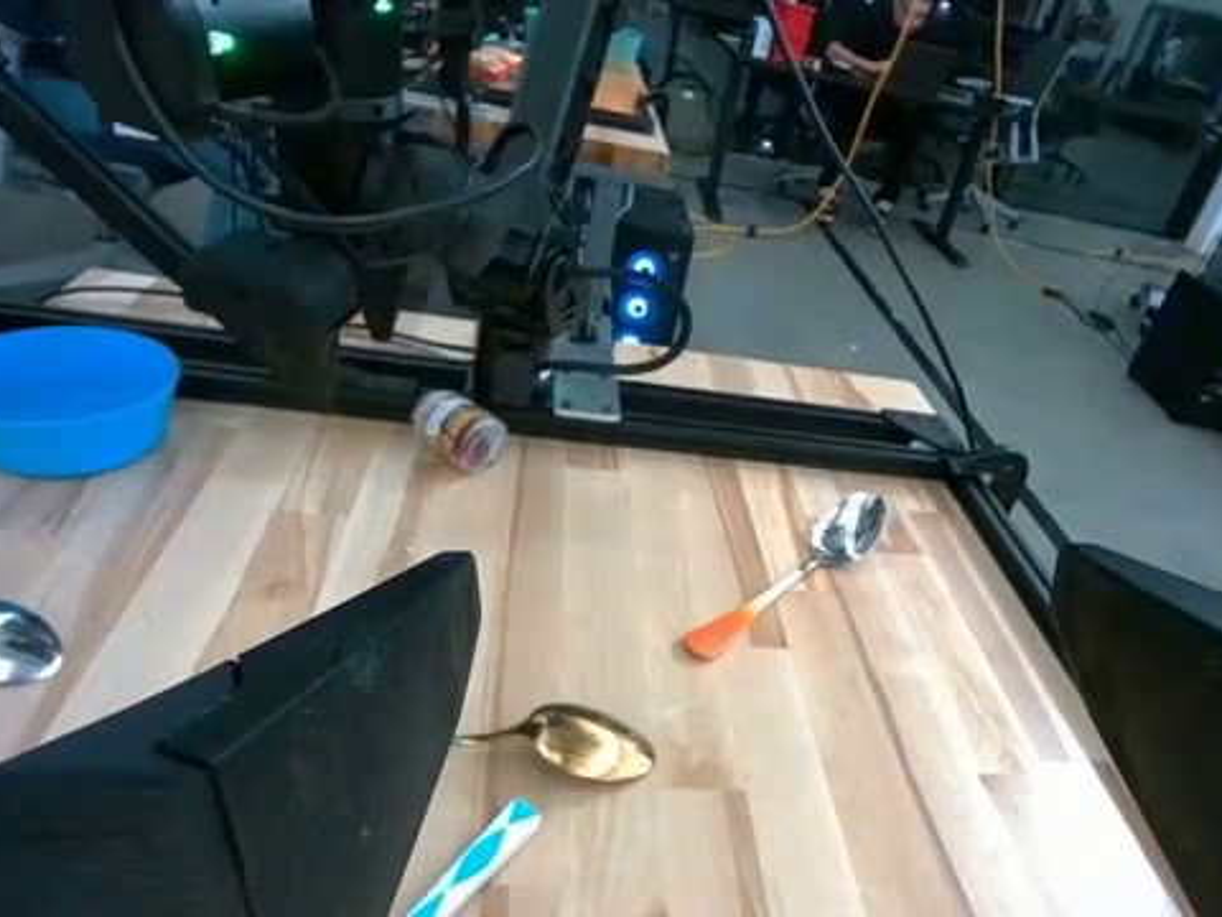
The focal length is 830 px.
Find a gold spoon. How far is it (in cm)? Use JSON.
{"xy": [586, 742], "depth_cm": 39.3}
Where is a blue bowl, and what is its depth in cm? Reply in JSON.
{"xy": [54, 396], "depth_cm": 51.2}
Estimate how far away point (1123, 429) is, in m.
3.18
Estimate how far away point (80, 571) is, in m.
0.43
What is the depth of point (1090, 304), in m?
4.45
